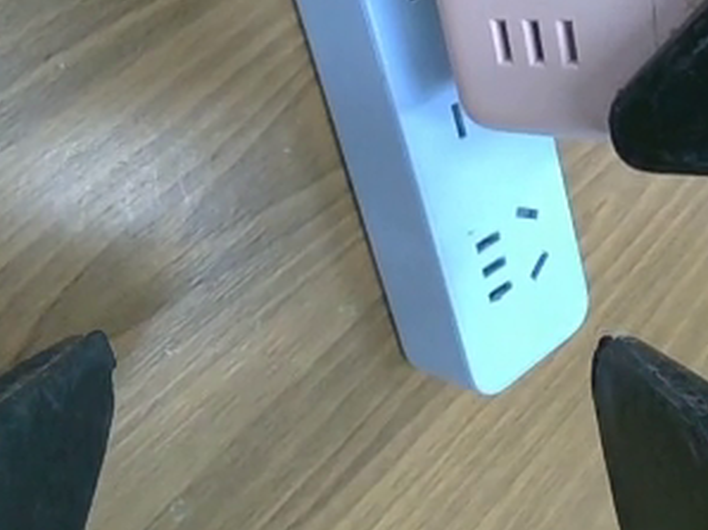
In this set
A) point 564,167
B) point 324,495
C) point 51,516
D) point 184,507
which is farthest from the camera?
point 564,167

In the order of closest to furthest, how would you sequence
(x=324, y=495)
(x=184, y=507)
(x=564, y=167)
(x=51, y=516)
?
(x=51, y=516) < (x=184, y=507) < (x=324, y=495) < (x=564, y=167)

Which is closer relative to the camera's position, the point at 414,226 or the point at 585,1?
the point at 585,1

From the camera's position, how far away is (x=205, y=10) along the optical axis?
0.619 feet

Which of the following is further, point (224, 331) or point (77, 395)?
point (224, 331)

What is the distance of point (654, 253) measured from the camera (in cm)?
29.5

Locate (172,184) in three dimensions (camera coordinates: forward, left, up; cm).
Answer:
(18.9, 3.6, 1.6)

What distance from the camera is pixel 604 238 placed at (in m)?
0.28

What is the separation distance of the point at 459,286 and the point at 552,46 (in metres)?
0.07

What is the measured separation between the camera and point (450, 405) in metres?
0.25

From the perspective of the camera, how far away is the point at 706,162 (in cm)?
13.5

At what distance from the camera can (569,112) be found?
156 millimetres

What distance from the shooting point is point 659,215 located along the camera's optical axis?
0.968 ft

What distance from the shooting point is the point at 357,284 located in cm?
22.1

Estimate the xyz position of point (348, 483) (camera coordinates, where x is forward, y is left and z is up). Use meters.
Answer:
(0.228, 0.001, -0.053)

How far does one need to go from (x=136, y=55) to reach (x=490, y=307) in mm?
94

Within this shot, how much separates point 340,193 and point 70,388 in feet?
0.31

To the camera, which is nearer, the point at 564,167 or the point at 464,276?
the point at 464,276

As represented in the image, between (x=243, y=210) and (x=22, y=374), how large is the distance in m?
0.08

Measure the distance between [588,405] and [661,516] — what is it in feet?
0.56

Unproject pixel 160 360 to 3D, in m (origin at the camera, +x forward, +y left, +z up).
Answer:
(0.192, 0.039, -0.019)

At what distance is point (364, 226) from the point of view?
22.0 centimetres

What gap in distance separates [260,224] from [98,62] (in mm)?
48
